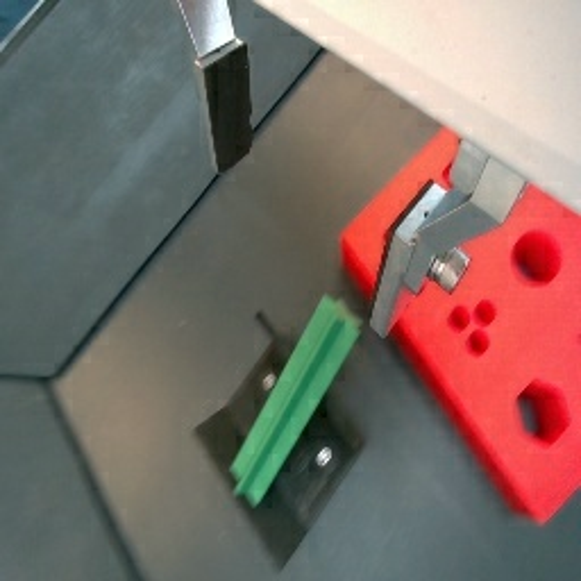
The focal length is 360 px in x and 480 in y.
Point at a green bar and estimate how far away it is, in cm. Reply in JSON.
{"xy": [330, 337], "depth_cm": 26.3}
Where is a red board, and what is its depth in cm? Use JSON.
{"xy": [504, 343], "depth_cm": 28.4}
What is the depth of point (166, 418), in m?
0.38
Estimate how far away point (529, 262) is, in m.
0.33
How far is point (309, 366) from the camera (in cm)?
26.9
